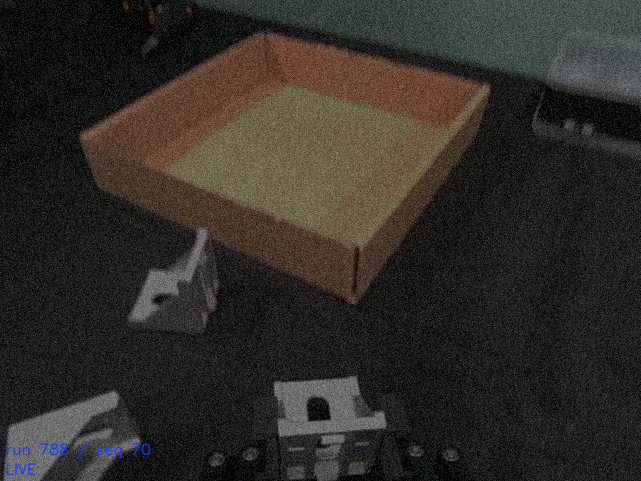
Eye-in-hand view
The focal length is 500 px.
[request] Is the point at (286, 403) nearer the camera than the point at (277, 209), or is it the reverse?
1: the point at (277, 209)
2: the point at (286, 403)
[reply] 2
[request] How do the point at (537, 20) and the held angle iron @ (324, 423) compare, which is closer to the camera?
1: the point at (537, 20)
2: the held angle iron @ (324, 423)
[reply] 2
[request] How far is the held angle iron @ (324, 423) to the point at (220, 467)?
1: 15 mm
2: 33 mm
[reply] 2
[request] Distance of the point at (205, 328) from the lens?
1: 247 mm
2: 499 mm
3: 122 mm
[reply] 1
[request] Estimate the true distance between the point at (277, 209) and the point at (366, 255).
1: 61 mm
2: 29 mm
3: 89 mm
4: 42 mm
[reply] 3
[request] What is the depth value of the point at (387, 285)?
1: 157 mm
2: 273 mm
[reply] 2
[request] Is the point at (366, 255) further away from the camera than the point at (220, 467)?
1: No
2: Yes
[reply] 2
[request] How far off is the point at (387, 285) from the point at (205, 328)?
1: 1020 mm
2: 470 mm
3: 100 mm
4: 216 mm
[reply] 3
